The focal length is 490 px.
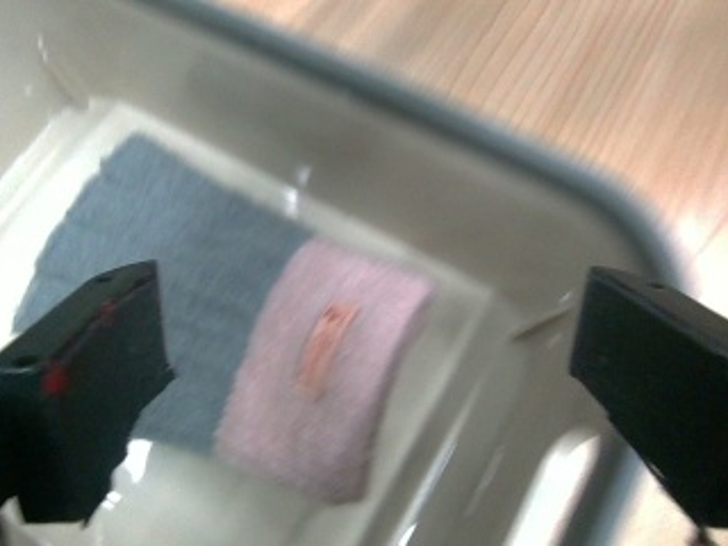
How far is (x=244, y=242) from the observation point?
17.7cm

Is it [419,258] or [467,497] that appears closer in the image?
[467,497]

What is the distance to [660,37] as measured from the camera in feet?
0.808

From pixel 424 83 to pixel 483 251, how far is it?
10.1 cm

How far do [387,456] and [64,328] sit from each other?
0.145 meters

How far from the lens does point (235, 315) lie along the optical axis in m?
0.170

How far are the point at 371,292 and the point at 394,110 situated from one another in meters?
0.054

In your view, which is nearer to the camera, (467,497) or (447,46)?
(467,497)

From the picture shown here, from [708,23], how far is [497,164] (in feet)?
0.627

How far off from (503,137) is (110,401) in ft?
0.362

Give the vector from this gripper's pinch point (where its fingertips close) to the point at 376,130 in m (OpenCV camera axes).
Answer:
(0.003, -0.050, 0.039)

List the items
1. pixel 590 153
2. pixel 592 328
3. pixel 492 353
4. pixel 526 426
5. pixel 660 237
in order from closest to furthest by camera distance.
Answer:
pixel 592 328 → pixel 660 237 → pixel 526 426 → pixel 492 353 → pixel 590 153

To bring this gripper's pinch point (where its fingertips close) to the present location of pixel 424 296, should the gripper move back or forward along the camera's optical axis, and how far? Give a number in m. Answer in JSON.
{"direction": "forward", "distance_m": 0.041}

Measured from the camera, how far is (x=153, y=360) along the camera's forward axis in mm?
84

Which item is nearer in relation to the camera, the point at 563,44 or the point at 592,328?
the point at 592,328

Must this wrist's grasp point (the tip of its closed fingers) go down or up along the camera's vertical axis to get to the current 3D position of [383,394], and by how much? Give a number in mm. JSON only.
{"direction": "down", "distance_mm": 30}

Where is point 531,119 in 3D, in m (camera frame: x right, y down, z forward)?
(0.076, -0.070, 0.232)

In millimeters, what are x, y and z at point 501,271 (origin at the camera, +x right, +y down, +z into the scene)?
(51, 0, 188)

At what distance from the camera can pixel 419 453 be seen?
0.613 feet

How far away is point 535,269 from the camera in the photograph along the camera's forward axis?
0.565 ft

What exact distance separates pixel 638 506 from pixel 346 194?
157 mm

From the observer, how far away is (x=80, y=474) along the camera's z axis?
0.064 metres

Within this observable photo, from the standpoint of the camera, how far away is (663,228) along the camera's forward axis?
124 millimetres

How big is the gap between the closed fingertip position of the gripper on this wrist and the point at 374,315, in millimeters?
39

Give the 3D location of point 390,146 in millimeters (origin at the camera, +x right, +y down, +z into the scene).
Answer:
(8, -40, 156)

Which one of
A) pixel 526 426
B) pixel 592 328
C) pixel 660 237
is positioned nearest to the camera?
pixel 592 328

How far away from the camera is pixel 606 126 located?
0.759 ft
